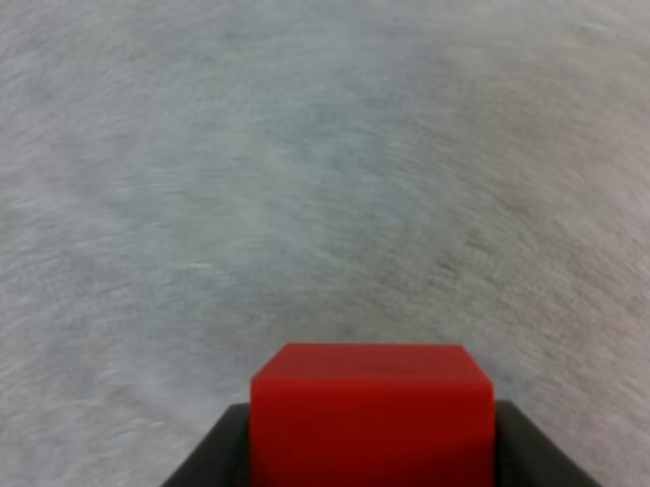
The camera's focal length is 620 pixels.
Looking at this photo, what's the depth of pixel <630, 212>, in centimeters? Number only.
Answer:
24.2
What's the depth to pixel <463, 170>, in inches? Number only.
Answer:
9.4
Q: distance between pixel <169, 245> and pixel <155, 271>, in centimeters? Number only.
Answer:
1.1
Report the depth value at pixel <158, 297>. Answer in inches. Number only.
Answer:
9.4
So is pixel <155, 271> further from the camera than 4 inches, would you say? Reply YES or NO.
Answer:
YES
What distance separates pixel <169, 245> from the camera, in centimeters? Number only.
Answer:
23.7
